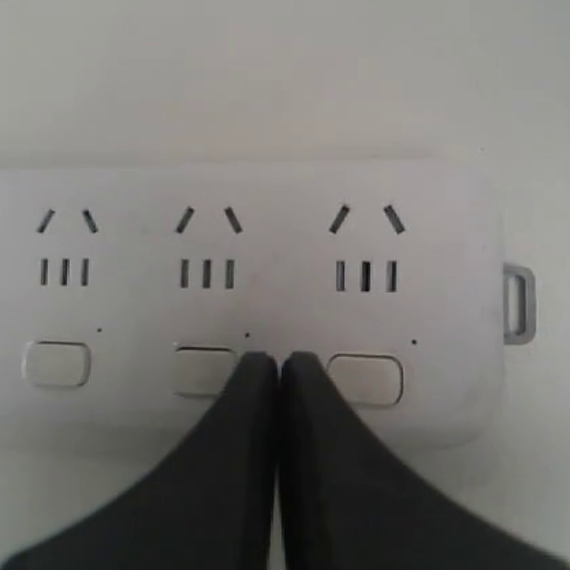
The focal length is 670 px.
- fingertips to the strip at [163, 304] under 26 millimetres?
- No.
